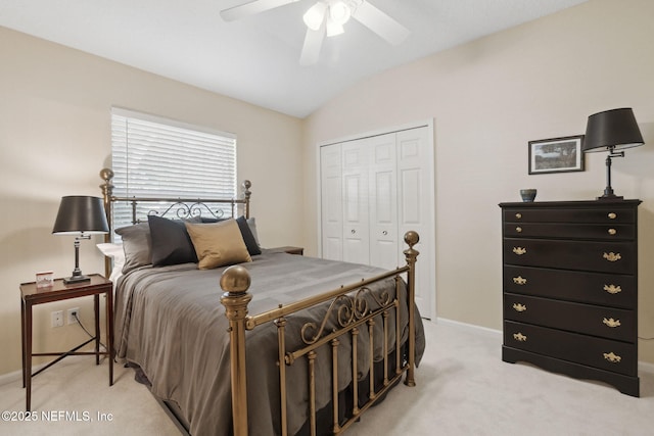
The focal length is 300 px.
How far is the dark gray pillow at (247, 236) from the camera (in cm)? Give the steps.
Opposite edges: (240, 217), (256, 255)
Physical size ≈ 38.1 cm
Apparent size = sqrt((256 - 240)^2 + (255 - 217)^2) = 41 px
Depth = focal length * physical size / apparent size = 300 * 38.1 / 41 = 278.8 cm
